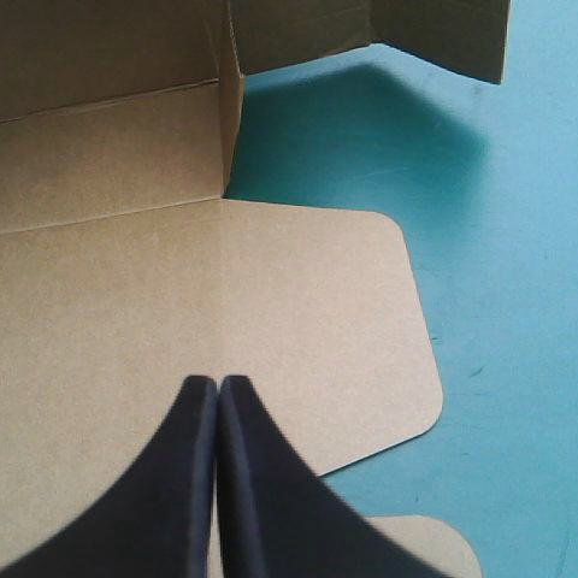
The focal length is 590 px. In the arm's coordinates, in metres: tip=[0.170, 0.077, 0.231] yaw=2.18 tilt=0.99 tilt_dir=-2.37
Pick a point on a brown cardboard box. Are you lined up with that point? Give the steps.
Brown cardboard box: at (46, 259)
Where the gripper would land if lowered straight down: (295, 547)
Gap right in the image ≈ -0.135 m
Gap up in the image ≈ 0.158 m
Image right, in the arm's axes = (cos(yaw), sin(yaw)) = (cos(2.18), sin(2.18)) = (-0.572, 0.820)
Image up, in the arm's axes = (-sin(yaw), cos(yaw)) = (-0.820, -0.572)
Move = gap right × image right + gap up × image up = -0.135 × (-0.572, 0.820) + 0.158 × (-0.820, -0.572) = (-0.052, -0.201) m
Target = tip + move = (0.170, 0.077) + (-0.052, -0.201) = (0.118, -0.124) m
Distance to move = √((-0.052)² + (-0.201)²) = 0.208 m
Lined up (within 0.02 m)? 0.208 ≥ 0.02, so no
